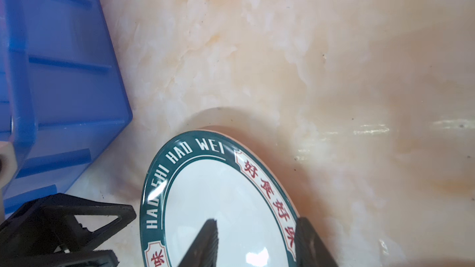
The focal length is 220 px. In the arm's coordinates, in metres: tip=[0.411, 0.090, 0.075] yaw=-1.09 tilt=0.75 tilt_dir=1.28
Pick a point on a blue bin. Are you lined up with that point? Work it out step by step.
Blue bin: at (43, 93)
Spot straight below the gripper: (305, 187)
Offset right in the image: about -0.215 m
Offset up in the image: about 0.061 m
Image right, in the arm's axes = (cos(yaw), sin(yaw)) = (cos(-1.09), sin(-1.09)) = (0.462, -0.887)
Image up, in the arm's axes = (-sin(yaw), cos(yaw)) = (0.887, 0.462)
Move = offset right * image right + offset up * image up = -0.215 * (0.462, -0.887) + 0.061 * (0.887, 0.462) = (-0.045, 0.219) m
Target = tip + move = (0.411, 0.090) + (-0.045, 0.219) = (0.366, 0.309) m
Length of the move = sqrt((-0.045)^2 + 0.219^2) = 0.224 m
Lined up (within 0.02 m)? 0.224 >= 0.02, so no
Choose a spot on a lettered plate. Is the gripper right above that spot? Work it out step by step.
Lettered plate: at (208, 179)
Spot straight below the gripper: (305, 187)
Offset right in the image: about -0.082 m
Offset up in the image: about -0.007 m (as if seen from straight overhead; perspective puts the point's pixel above the landing spot)
Image right, in the arm's axes = (cos(yaw), sin(yaw)) = (cos(-1.09), sin(-1.09)) = (0.462, -0.887)
Image up, in the arm's axes = (-sin(yaw), cos(yaw)) = (0.887, 0.462)
Move = offset right * image right + offset up * image up = -0.082 * (0.462, -0.887) + (-0.007) * (0.887, 0.462) = (-0.044, 0.070) m
Target = tip + move = (0.411, 0.090) + (-0.044, 0.070) = (0.367, 0.160) m
Length of the move = sqrt((-0.044)^2 + 0.070^2) = 0.083 m
Lined up (within 0.02 m)? 0.083 >= 0.02, so no
